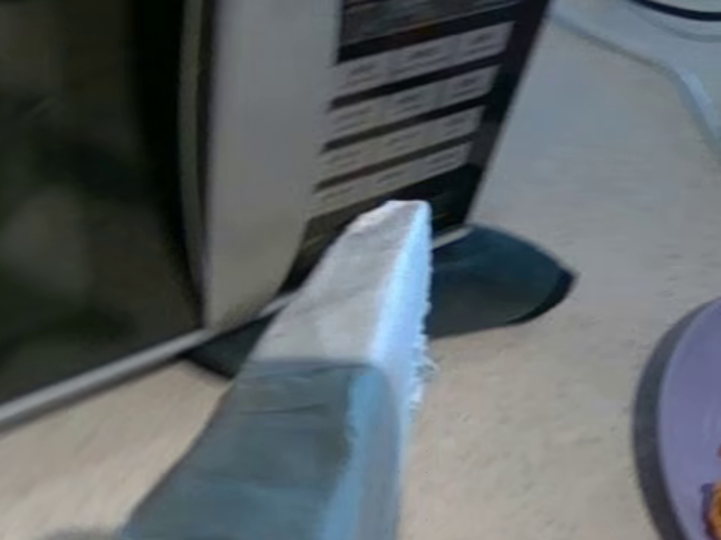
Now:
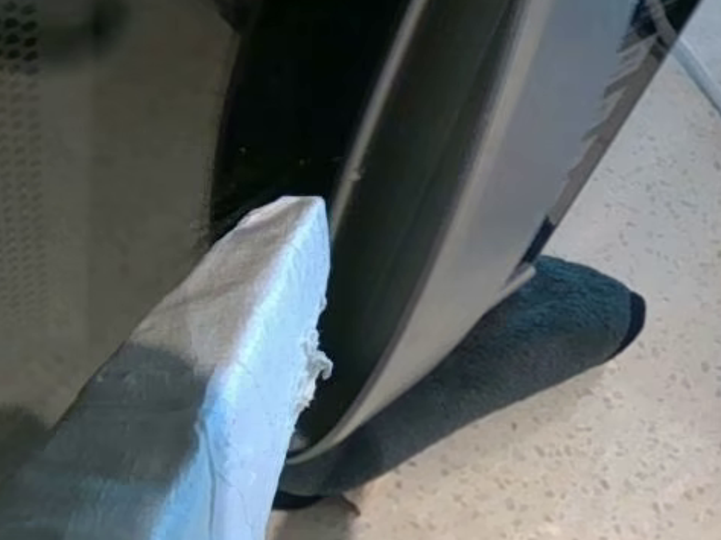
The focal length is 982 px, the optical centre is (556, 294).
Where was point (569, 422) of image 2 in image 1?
[489, 365]
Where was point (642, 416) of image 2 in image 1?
[557, 372]
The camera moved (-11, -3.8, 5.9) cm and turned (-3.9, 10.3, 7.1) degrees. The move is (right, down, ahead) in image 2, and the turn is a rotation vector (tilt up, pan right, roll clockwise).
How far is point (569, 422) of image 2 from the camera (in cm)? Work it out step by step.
In image 1: (489, 365)
Lens distortion: small
With the camera's turn undone = (489, 365) rotated by (3.9, -10.3, -7.1) degrees = (314, 318)
Shift in x = 314 - 569 = -255 px
Pixels from centre = 314 - 556 = -242 px
Depth = (focal length * move right - pixels from centre * move ahead) / shift = (982 * (-11) - (-242) * 5.9) / (-255) = (-10802 - (-1427.8)) / (-255) = -9374.2 / (-255) = 36.8 cm
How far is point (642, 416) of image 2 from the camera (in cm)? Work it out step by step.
In image 1: (557, 372)
Lens distortion: small
With the camera's turn undone = (557, 372) rotated by (3.9, -10.3, -7.1) degrees = (385, 316)
Shift in x = 385 - 642 = -257 px
Pixels from centre = 385 - 556 = -171 px
Depth = (focal length * move right - pixels from centre * move ahead) / shift = (982 * (-11) - (-171) * 5.9) / (-257) = (-10802 - (-1008.9)) / (-257) = -9793.1 / (-257) = 38.1 cm
